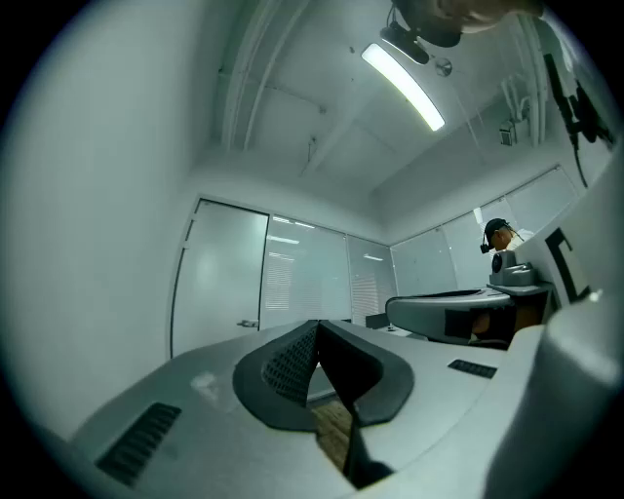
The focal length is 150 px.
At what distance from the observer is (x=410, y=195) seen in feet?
8.630

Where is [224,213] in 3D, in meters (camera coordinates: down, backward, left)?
(-0.416, -1.605, 1.078)

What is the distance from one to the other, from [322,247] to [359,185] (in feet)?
6.592

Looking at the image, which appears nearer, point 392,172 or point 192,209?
point 192,209

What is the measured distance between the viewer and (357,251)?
2.490 meters

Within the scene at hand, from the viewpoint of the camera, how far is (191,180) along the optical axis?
1451 millimetres

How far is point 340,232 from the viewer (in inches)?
95.69

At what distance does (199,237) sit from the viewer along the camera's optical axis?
4.548 feet

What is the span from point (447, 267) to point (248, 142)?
3.726 m

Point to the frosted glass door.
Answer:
(221, 284)

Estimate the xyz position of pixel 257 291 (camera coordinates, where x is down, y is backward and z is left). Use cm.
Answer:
(48.7, -154.1, 61.9)

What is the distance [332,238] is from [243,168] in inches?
68.38

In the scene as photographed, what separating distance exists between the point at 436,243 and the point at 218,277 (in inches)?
128.04

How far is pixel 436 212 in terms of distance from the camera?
7.063 ft

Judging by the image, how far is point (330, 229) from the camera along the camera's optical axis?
2325mm

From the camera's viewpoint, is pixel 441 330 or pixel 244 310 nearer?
pixel 441 330

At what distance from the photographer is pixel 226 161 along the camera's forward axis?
1.777 metres
